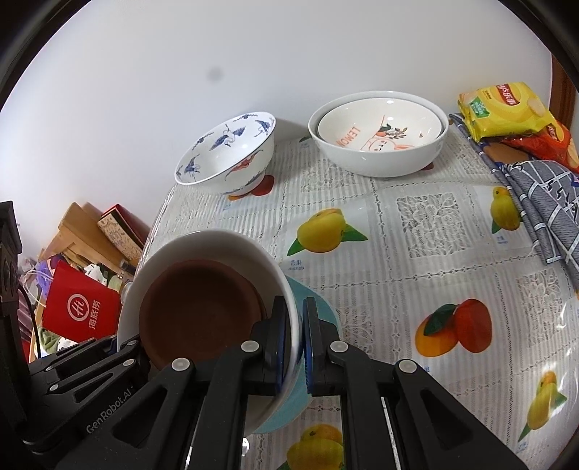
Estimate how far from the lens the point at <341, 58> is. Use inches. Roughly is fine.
10 inches
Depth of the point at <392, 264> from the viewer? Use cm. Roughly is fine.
21 centimetres
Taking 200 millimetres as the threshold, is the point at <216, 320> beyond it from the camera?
no
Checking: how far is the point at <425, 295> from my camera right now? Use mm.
182 millimetres
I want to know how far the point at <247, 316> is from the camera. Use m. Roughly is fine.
0.11 metres
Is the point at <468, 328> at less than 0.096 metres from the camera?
no
